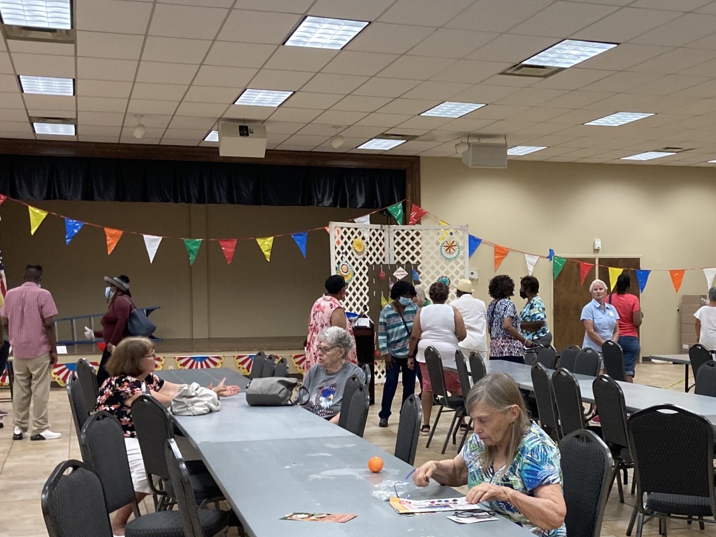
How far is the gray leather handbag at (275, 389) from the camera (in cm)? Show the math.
Endpoints: (245, 391), (294, 391)
Physical size ≈ 26.0 cm
Size in the image = 294 − 245 = 49 px
Focal length ≈ 1010 px
Distance = focal length × physical size / size in the image = 1010 × 26.0 / 49 = 535.9 cm
